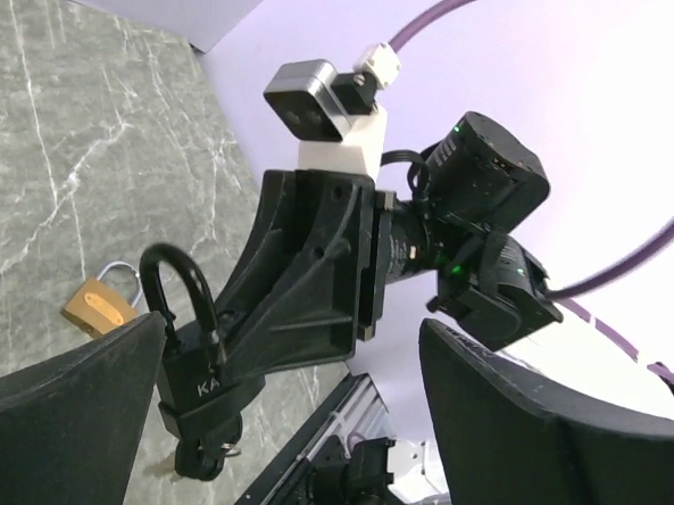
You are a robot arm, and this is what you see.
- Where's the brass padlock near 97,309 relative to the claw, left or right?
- Left
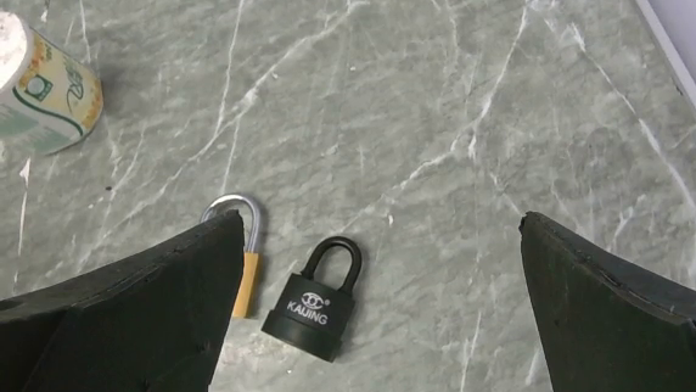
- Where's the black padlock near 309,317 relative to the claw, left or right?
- Left
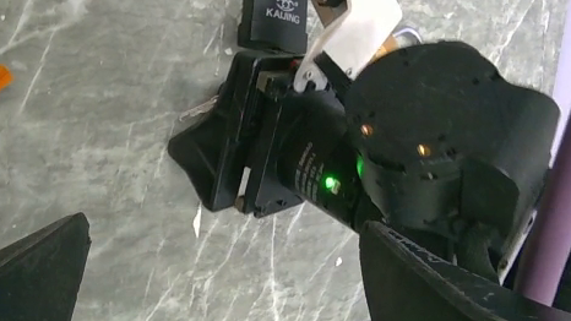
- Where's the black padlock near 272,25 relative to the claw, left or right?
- Right
